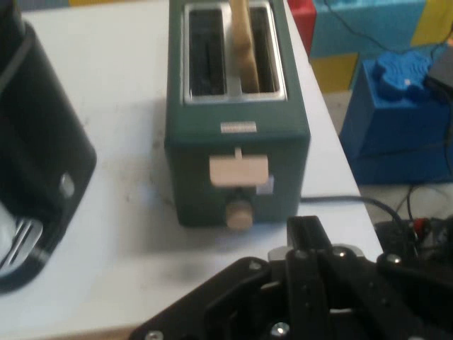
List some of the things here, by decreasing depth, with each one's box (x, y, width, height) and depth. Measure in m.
1. blue plastic block: [310, 0, 115, 57]; 1.166 m
2. blue plastic block: [340, 52, 109, 132]; 0.969 m
3. black coffee machine: [0, 1, 96, 292]; 0.432 m
4. bread slice: [229, 0, 31, 93]; 0.377 m
5. green toaster: [165, 0, 145, 229]; 0.368 m

